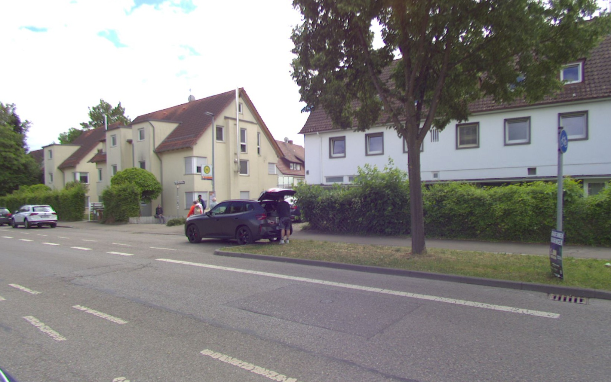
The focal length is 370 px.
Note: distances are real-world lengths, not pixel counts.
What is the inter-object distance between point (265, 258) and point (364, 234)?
5.82 metres

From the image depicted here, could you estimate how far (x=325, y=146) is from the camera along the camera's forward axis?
26.4 meters

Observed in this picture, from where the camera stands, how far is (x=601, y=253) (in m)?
9.20

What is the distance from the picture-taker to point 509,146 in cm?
2055

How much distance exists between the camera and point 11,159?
47.1 m

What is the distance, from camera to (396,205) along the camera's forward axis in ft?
46.1

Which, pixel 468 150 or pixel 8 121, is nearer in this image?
pixel 468 150

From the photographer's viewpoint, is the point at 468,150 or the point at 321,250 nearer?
the point at 321,250

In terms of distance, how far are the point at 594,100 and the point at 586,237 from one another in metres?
11.4

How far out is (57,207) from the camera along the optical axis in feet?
111

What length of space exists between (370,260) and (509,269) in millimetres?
2909

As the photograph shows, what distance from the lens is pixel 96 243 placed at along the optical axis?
16.3 m

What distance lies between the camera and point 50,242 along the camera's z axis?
56.4 feet

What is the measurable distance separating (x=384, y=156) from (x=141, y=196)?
19.0m

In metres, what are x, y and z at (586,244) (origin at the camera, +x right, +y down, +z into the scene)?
(8.01, 1.48, 10.64)

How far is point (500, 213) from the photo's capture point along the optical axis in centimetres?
1186

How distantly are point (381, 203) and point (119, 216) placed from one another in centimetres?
2097

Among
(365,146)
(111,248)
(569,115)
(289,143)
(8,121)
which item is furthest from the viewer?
(289,143)

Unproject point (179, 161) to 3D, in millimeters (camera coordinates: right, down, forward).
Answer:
(-10469, -2398, 31049)

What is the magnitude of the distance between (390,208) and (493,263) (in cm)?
556

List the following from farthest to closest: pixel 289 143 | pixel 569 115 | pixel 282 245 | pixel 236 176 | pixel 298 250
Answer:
pixel 289 143 → pixel 236 176 → pixel 569 115 → pixel 282 245 → pixel 298 250

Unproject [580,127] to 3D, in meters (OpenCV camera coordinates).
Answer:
(15.74, -3.52, 21.45)
